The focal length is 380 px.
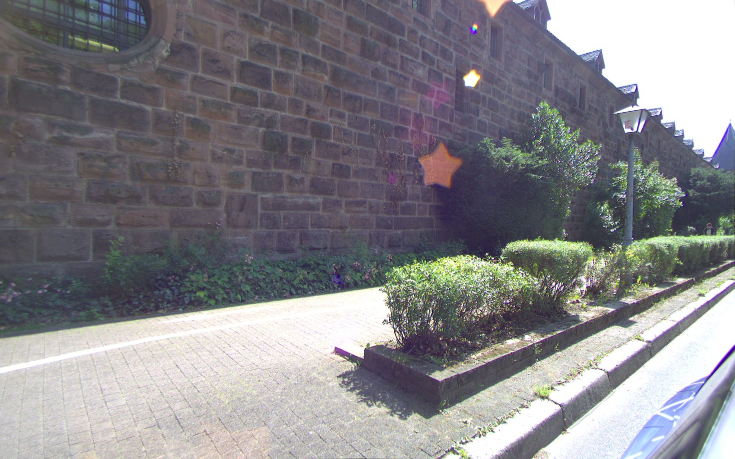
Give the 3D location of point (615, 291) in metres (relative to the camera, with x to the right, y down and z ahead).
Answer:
(4.31, 1.09, 6.48)

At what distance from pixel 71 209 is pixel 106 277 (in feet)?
4.41

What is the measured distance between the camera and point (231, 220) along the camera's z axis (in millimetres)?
7191

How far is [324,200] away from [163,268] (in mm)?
3866

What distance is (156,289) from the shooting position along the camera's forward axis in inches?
219

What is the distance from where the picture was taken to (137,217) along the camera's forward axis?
616 centimetres

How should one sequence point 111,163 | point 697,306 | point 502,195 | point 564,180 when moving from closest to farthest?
point 111,163 → point 697,306 → point 502,195 → point 564,180

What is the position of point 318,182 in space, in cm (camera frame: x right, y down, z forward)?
(-98, -92, 848)

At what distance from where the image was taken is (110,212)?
596cm

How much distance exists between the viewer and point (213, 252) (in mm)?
7013

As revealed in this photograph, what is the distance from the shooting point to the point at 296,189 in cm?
811

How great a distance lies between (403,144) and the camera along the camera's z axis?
10.3 meters

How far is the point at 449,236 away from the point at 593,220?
907 cm

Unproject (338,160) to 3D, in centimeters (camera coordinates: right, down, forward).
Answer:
(-57, -146, 886)

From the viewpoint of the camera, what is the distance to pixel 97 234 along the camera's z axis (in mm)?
5805

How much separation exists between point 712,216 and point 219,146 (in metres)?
41.8

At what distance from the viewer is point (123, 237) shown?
525cm

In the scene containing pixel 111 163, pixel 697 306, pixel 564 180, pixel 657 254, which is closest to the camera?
pixel 111 163

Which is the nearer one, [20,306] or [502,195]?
[20,306]

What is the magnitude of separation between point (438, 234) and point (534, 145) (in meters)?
4.66

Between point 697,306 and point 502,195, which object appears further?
point 502,195

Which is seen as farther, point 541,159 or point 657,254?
point 541,159

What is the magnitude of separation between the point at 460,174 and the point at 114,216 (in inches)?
340
